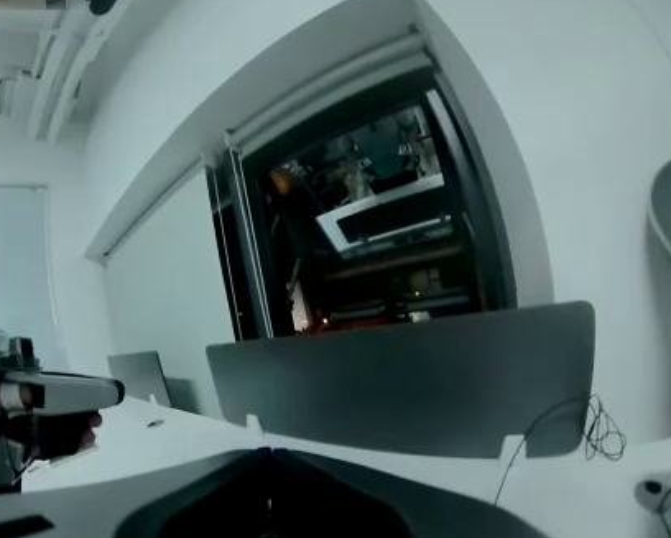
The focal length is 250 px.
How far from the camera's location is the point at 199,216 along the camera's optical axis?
2.967ft

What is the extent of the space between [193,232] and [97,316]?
123.1 centimetres

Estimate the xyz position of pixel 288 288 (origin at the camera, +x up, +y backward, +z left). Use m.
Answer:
(-0.074, -0.944, 0.178)

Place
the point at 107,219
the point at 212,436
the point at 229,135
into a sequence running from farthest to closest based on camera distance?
1. the point at 107,219
2. the point at 229,135
3. the point at 212,436

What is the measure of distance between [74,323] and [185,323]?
1104 mm

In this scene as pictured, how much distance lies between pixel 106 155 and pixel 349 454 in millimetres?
1873

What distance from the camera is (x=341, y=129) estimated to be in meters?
0.86

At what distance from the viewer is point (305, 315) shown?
3.278 ft

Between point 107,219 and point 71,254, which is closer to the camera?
point 107,219

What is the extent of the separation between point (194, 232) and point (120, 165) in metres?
0.63

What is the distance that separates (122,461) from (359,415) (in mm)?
643

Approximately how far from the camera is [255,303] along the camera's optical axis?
2.753 feet

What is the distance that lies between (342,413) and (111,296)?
1.84 meters

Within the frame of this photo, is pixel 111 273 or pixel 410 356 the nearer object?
pixel 410 356

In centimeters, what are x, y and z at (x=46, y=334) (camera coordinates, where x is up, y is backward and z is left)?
(-32.5, -88.4, 184.5)

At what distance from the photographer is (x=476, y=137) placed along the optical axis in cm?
62.9

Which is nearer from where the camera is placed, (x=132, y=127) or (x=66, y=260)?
(x=132, y=127)

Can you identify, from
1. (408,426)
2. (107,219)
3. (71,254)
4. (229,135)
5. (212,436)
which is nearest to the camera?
(408,426)

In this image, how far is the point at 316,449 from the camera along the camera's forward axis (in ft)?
1.42

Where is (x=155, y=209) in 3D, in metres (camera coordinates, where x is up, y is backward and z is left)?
(0.344, -1.053, 0.881)

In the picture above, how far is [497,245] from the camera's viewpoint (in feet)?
2.02

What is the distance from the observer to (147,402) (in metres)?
0.82

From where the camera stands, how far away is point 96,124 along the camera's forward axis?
1.23 m
